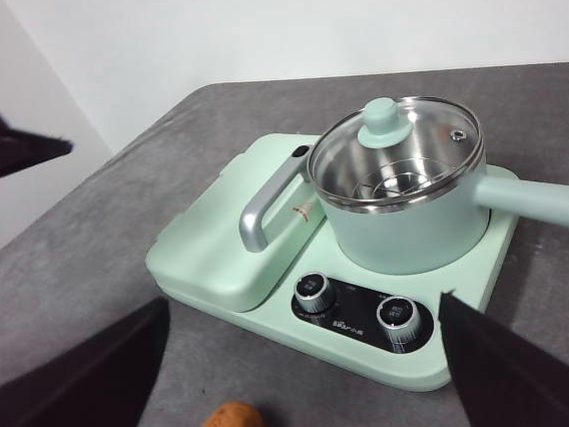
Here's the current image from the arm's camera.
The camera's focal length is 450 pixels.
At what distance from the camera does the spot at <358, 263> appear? Looking through the camera, the spot at <358, 263> is about 17.0 in away.
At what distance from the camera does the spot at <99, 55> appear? Looking through the camera, the spot at <99, 55> is about 49.5 in away.
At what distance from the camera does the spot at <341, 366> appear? Looking through the camera, the spot at <341, 366> is about 15.3 in away.
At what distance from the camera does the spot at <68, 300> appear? Looking through the camera, the spot at <68, 300> is about 25.7 in away.
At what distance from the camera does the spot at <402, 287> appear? Looking through the camera, the spot at <402, 287> is about 15.7 in away.
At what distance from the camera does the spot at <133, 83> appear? Looking through the camera, the spot at <133, 83> is about 50.1 in away.
